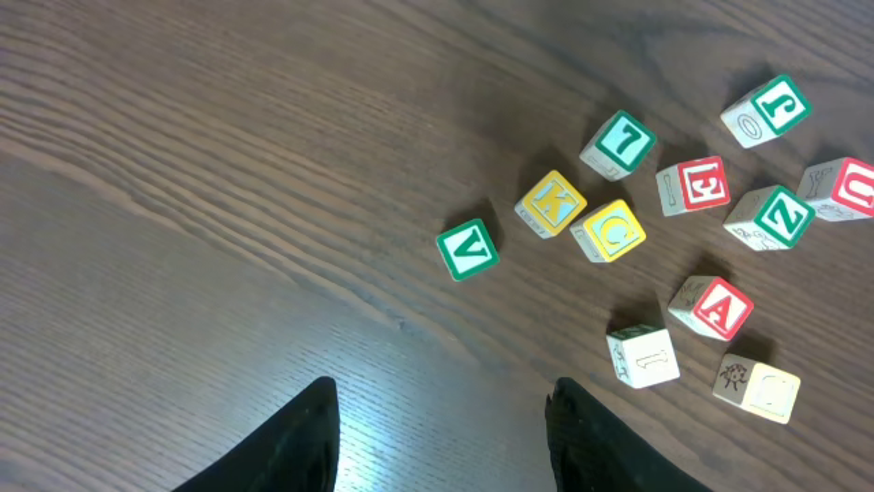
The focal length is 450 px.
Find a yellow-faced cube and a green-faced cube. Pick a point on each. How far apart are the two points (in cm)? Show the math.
Yellow-faced cube: at (551, 205), depth ≈ 27.1 cm
Green-faced cube: at (769, 219), depth ≈ 27.1 cm
Offset in the image plane ≈ 13.6 cm
Depth offset = 27.1 − 27.1 = 0.0 cm
Straight-line distance = √(offset in the image plane² + depth offset²) = √(13.6² + 0.0²) = 13.6 cm
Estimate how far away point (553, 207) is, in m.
0.271
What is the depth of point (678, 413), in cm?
29.5
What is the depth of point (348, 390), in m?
0.295
